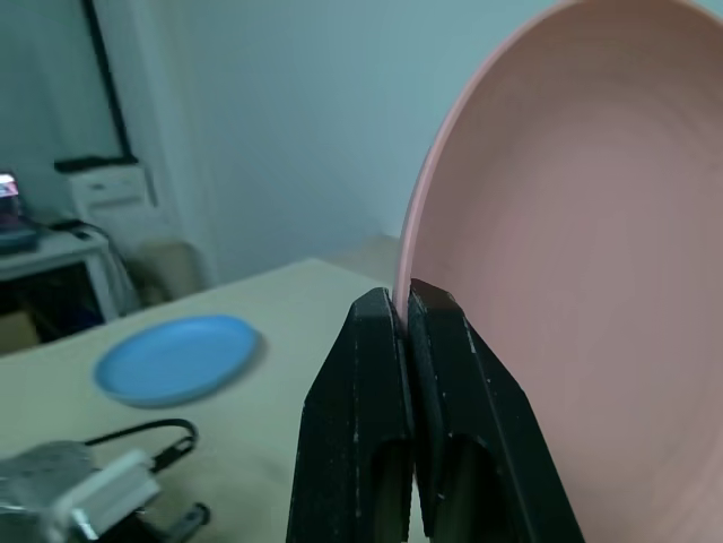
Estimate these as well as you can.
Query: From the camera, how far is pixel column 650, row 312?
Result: Around 14.4 centimeters.
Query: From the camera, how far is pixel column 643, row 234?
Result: Around 14.4 centimeters.
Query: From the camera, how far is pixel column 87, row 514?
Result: Around 21.7 centimeters.
